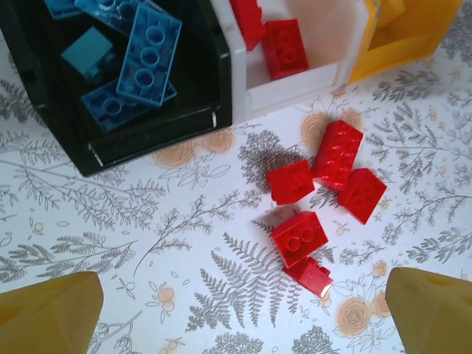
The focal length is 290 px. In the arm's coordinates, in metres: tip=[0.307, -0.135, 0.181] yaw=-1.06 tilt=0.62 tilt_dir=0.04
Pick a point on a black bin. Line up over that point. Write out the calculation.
Black bin: pixel (158, 140)
Spot straight below the gripper: (185, 234)
Error right in the image ≈ -0.024 m
Error up in the image ≈ 0.074 m
Image right, in the arm's axes = (cos(yaw), sin(yaw)) = (cos(-1.06), sin(-1.06)) = (0.489, -0.872)
Image up, in the arm's axes = (-sin(yaw), cos(yaw)) = (0.872, 0.489)
Move = error right × image right + error up × image up = -0.024 × (0.489, -0.872) + 0.074 × (0.872, 0.489) = (0.053, 0.057) m
Target = tip + move = (0.307, -0.135) + (0.053, 0.057) = (0.360, -0.078) m
Distance to move = √(0.053² + 0.057²) = 0.078 m
Already lined up (within 0.02 m)? 0.078 ≥ 0.02, so no
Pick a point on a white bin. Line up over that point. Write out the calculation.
White bin: pixel (295, 92)
Spot straight below the gripper: (185, 234)
Error right in the image ≈ 0.090 m
Error up in the image ≈ 0.122 m
Image right, in the arm's axes = (cos(yaw), sin(yaw)) = (cos(-1.06), sin(-1.06)) = (0.489, -0.872)
Image up, in the arm's axes = (-sin(yaw), cos(yaw)) = (0.872, 0.489)
Move = error right × image right + error up × image up = 0.090 × (0.489, -0.872) + 0.122 × (0.872, 0.489) = (0.150, -0.019) m
Target = tip + move = (0.307, -0.135) + (0.150, -0.019) = (0.457, -0.154) m
Distance to move = √(0.150² + (-0.019)²) = 0.151 m
Already lined up (within 0.02 m)? 0.151 ≥ 0.02, so no
